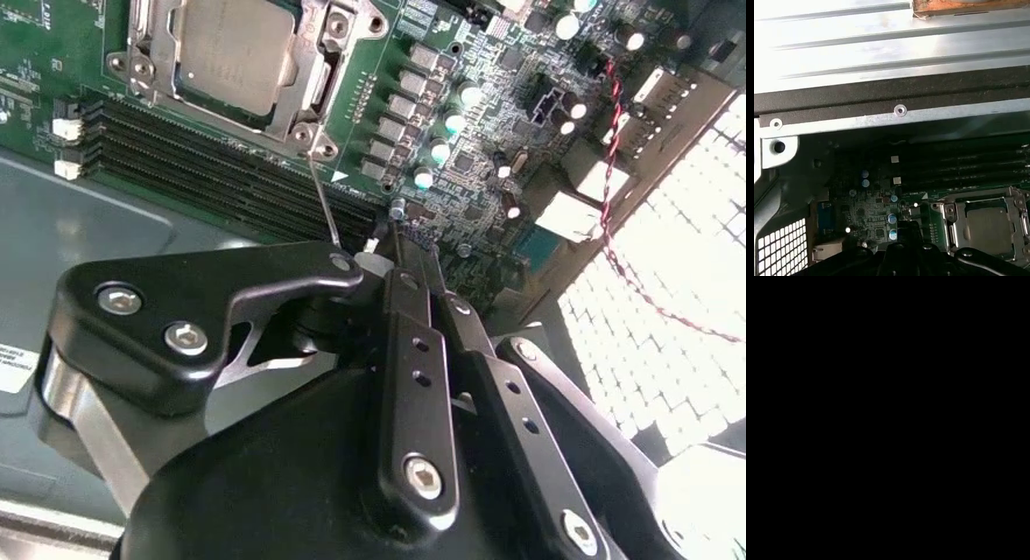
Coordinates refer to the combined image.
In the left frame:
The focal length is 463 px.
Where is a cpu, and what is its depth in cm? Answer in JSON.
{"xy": [239, 53], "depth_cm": 17.8}
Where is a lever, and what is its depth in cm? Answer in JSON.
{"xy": [329, 217], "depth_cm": 21.9}
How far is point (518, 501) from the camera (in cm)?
7.0
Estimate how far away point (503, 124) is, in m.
0.197
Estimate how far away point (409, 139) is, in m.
0.202
